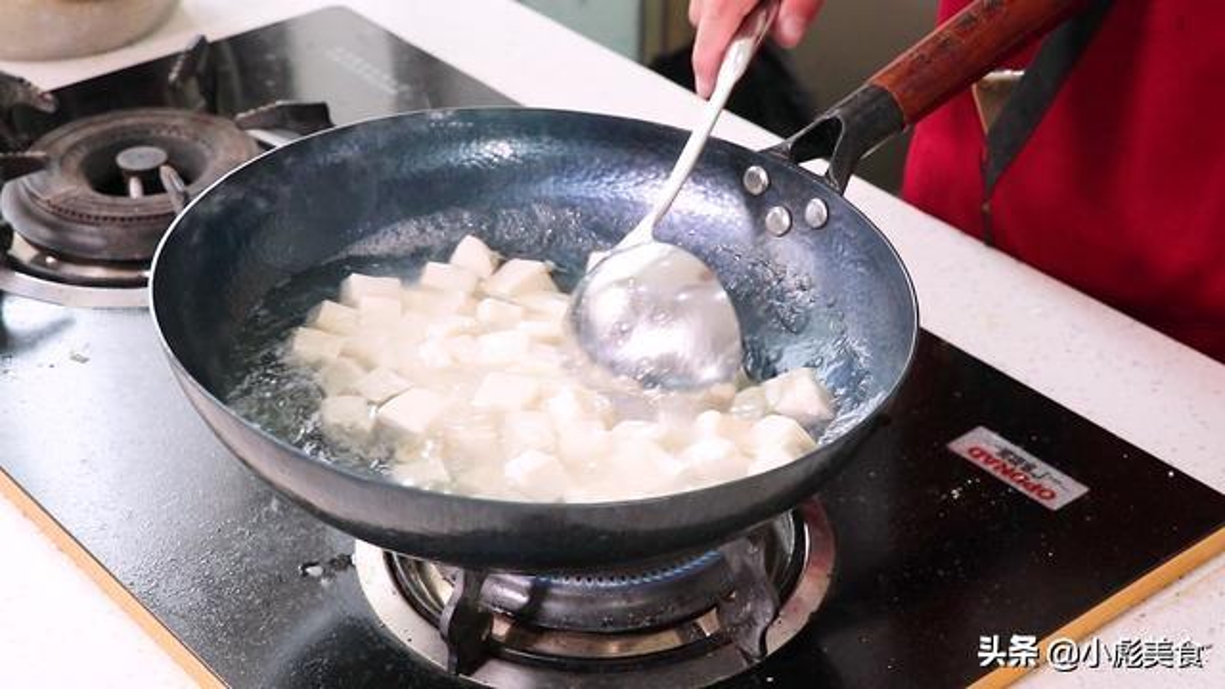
Would you say the surface at (92, 207) or the wok rim is farther from the camera?
surface at (92, 207)
distance camera the surface at (234, 385)
Measure in mm. No need to be exact.
1000
depth of the surface at (349, 284)
Measure in mm. No need to be exact.
1082
What is the distance between the camera and the surface at (60, 374)? Measure in mm. No need to be exact.
1101
